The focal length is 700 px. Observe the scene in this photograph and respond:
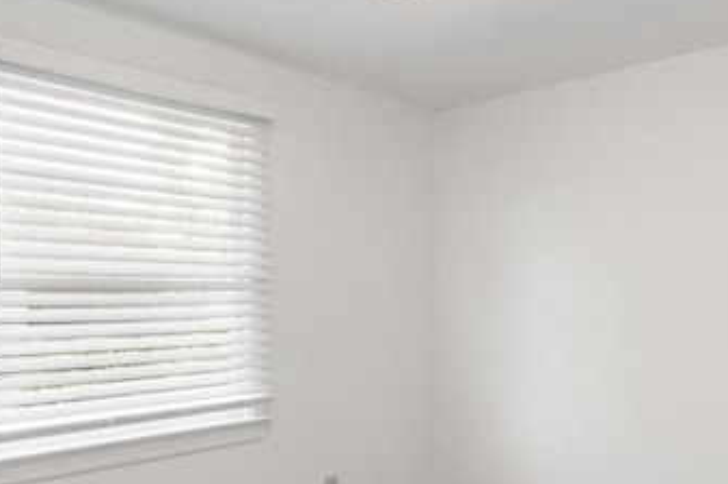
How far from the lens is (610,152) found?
3.29 meters

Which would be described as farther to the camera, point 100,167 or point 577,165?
point 577,165

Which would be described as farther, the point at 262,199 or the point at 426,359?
the point at 426,359

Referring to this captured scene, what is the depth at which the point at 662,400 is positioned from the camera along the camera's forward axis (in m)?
2.97

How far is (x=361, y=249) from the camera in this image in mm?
3707

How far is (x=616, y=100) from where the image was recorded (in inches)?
129

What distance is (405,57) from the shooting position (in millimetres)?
3259

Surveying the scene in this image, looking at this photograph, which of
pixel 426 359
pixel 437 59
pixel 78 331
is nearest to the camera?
pixel 78 331

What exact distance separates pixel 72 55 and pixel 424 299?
2095 millimetres

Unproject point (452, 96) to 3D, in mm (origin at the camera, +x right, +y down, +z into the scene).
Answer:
(492, -773, 3833)

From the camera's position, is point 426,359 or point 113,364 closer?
point 113,364

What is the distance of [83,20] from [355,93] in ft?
4.33

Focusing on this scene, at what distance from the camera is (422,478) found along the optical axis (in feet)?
12.8

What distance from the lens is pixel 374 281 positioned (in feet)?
12.3

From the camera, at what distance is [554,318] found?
3.46m

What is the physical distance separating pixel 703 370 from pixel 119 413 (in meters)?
2.40

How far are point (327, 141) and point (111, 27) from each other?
3.50 ft

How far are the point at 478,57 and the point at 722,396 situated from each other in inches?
72.2

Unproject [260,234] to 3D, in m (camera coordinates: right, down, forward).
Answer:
(-0.45, -0.02, 3.30)

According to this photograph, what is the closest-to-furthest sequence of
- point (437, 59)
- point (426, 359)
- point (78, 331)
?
point (78, 331)
point (437, 59)
point (426, 359)

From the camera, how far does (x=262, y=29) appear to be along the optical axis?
3.03 metres

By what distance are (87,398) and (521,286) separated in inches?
81.6

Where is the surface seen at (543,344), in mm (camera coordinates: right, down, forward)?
(927, 529, 3496)
